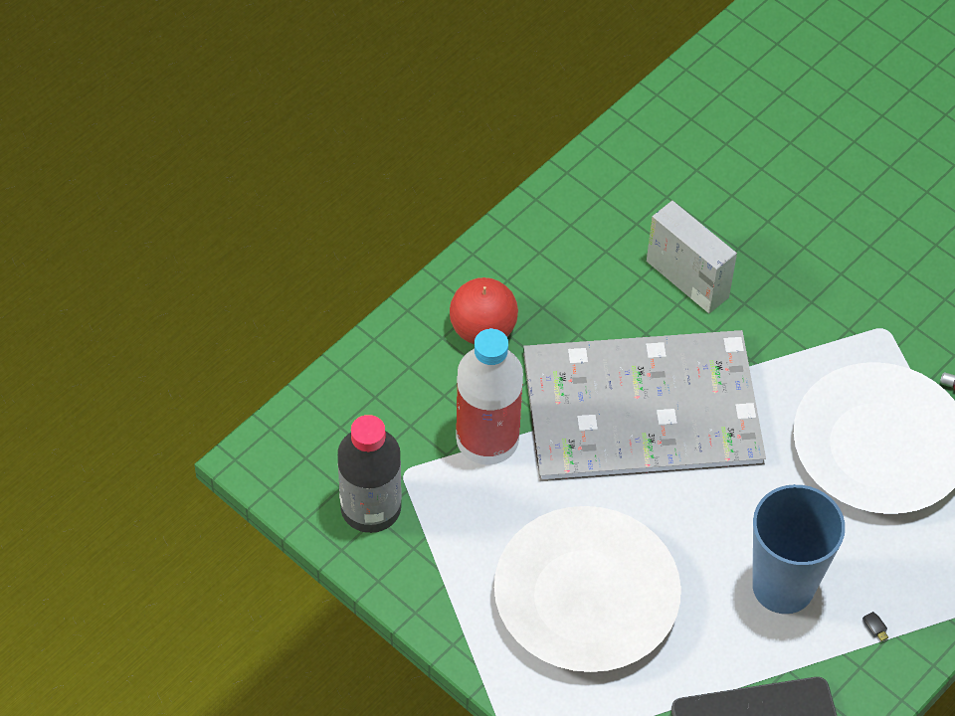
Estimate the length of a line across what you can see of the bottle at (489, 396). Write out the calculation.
Real size ≈ 5.8 cm
Endpoints: (457, 395), (522, 398)
Apparent size = sqrt((522 - 457)^2 + (398 - 395)^2) = 65 px
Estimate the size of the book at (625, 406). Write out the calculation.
Real size ≈ 21.1 cm
Endpoints: (532, 413), (754, 397)
Apparent size = sqrt((754 - 532)^2 + (413 - 397)^2) = 223 px
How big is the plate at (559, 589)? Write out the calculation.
Real size ≈ 16.6 cm
Endpoints: (494, 589), (679, 589)
Apparent size = 679 - 494 = 185 px
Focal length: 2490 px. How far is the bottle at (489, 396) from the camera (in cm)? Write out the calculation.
Distance = focal length * real size / apparent size = 2490 * 5.8 / 65 = 222.2 cm
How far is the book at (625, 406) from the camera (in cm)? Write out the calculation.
Distance = focal length * real size / apparent size = 2490 * 21.1 / 223 = 235.6 cm
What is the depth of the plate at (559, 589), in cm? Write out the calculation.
Distance = focal length * real size / apparent size = 2490 * 16.6 / 185 = 223.4 cm
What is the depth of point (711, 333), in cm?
238.8
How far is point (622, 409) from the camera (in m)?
2.339
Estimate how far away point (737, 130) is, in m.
2.540
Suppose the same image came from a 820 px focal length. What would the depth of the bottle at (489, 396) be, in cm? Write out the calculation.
Distance = focal length * real size / apparent size = 820 * 5.8 / 65 = 73.2 cm
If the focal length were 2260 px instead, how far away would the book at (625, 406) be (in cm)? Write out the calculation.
Distance = focal length * real size / apparent size = 2260 * 21.1 / 223 = 213.8 cm
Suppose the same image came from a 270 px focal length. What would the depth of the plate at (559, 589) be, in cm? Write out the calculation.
Distance = focal length * real size / apparent size = 270 * 16.6 / 185 = 24.2 cm
